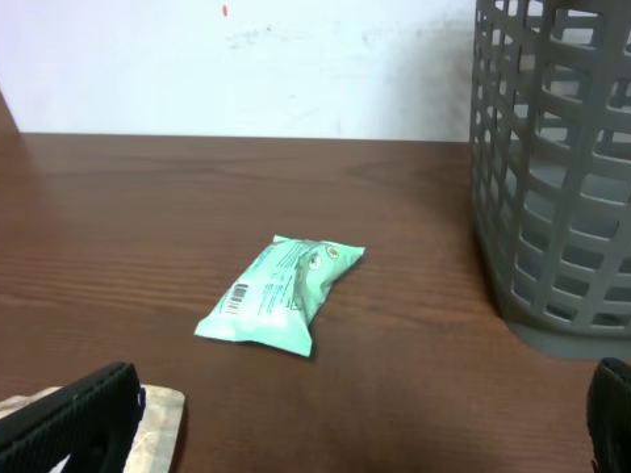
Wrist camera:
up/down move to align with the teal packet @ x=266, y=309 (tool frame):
down: 10 cm
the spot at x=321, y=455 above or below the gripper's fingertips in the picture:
below
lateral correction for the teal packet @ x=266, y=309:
left: 5 cm
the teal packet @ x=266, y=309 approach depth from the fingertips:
17 cm
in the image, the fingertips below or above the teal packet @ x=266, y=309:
below
